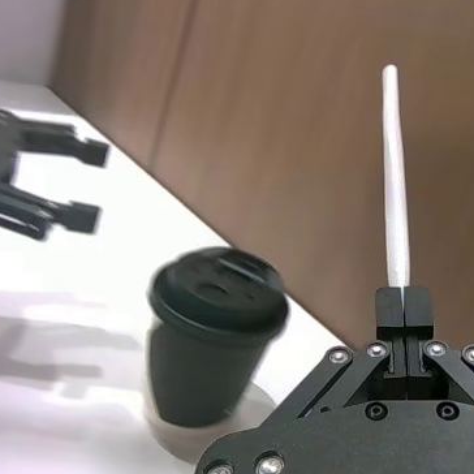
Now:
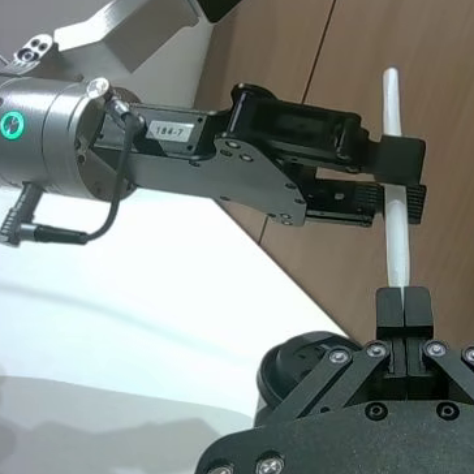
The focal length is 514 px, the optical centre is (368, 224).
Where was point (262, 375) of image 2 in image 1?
[154, 294]
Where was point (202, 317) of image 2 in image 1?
[85, 245]
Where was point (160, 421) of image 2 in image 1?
[41, 350]
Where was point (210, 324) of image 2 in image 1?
[95, 253]
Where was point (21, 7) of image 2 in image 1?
out of view
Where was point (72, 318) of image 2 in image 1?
out of view
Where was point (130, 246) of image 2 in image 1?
out of view
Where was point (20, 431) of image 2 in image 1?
out of view
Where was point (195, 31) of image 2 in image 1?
out of view
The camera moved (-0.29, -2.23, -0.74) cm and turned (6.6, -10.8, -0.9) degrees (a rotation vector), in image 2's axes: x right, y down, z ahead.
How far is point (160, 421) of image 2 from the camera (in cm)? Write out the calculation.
Match in image 1: (41, 350)
Lens distortion: small
With the camera's turn undone = (41, 350) rotated by (-6.6, 10.8, 0.9) degrees = (154, 395)
Disparity in y = 395 - 421 = -26 px
Pixels from centre = 395 - 224 = 171 px
Depth = (focal length * move down - pixels from centre * move ahead) / disparity = (514 * (-2.23) - 171 * (-0.74)) / (-26) = (-1146.22 - (-126.54)) / (-26) = -1019.68 / (-26) = 39.2 cm
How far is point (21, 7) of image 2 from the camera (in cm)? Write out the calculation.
Match in image 1: out of view, so can't triangulate
Depth ~ 88.2 cm
